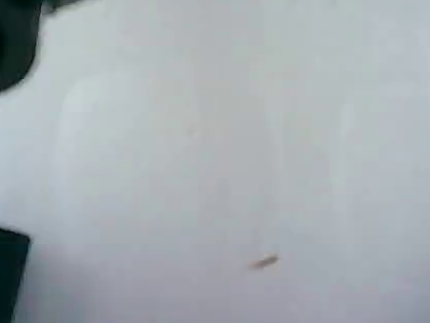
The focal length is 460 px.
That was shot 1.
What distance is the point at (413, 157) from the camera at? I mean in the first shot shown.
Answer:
8.9 inches
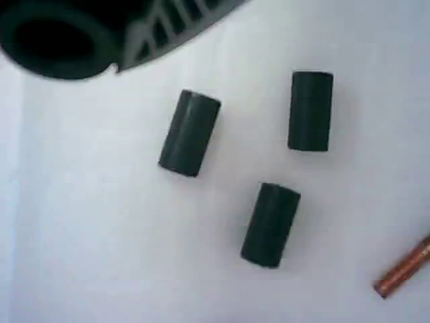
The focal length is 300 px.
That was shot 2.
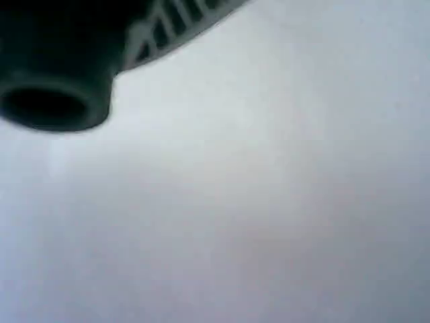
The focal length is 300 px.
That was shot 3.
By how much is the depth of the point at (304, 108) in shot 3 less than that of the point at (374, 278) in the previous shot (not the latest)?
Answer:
4.9 inches
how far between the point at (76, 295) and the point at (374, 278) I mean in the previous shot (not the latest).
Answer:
10.9 inches
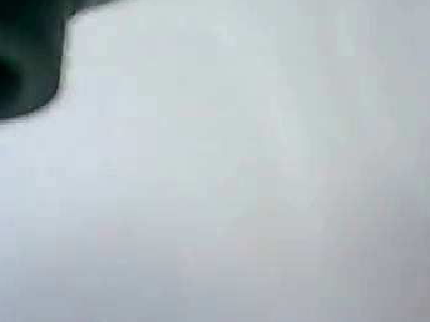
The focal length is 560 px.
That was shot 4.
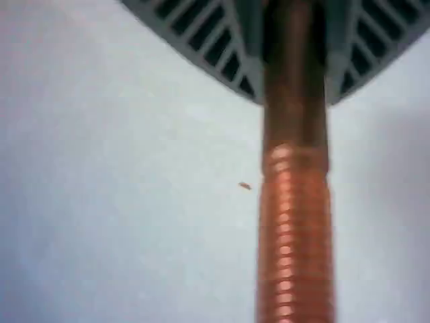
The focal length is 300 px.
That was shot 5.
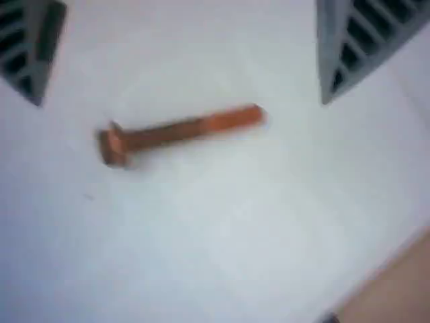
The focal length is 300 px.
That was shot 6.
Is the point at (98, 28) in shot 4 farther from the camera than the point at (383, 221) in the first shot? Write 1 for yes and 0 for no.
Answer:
0
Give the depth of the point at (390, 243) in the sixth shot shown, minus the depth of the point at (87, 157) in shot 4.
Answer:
2.5 inches
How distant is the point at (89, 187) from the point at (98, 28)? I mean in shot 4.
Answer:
2.2 inches
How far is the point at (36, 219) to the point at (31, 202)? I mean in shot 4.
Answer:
0.3 inches
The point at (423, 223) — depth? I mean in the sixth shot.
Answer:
10.1 inches
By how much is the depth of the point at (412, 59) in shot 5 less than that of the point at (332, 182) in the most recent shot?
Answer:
5.2 inches
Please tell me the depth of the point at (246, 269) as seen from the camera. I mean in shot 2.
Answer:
11.2 inches
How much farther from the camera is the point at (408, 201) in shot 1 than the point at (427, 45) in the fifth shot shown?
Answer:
3.4 inches
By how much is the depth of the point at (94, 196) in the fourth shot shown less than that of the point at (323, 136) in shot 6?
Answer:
3.0 inches
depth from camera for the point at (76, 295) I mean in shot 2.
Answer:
10.9 inches
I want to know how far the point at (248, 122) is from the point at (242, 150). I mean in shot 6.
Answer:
1.1 inches
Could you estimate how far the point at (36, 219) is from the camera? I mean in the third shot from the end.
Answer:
8.3 inches
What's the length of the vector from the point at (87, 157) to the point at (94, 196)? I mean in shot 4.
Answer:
0.6 inches
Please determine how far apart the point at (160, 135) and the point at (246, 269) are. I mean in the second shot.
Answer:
6.0 inches
